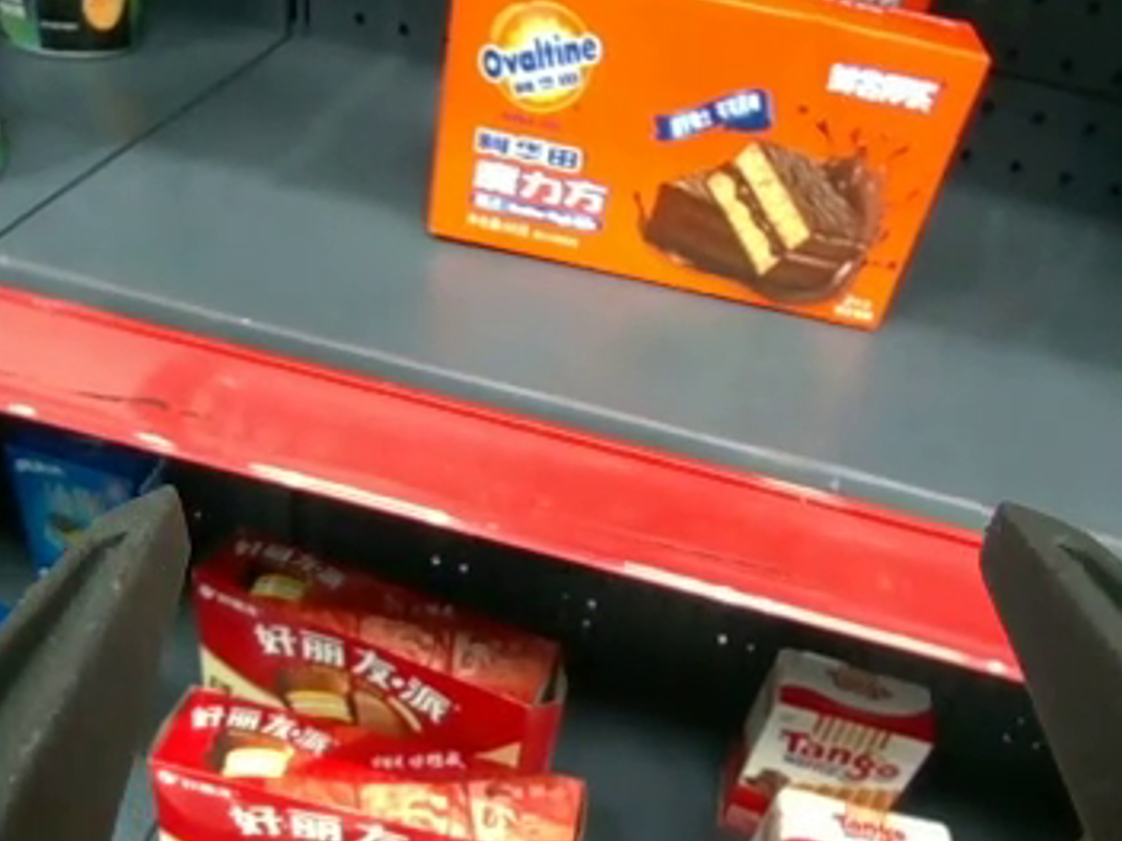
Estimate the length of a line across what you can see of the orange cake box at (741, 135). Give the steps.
True size ~ 17.0 cm
Opposite edges: (446, 71), (941, 179)
Size in pixels = sqrt((941 - 446)**2 + (179 - 71)**2) = 507 px
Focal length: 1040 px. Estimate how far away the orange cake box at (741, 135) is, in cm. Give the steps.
Depth = focal length * true size / size in pixels = 1040 * 17.0 / 507 = 34.9 cm
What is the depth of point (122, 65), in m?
0.48
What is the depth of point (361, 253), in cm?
37.2
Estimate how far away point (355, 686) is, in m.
0.63
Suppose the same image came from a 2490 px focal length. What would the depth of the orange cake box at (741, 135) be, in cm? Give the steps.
Depth = focal length * true size / size in pixels = 2490 * 17.0 / 507 = 83.5 cm
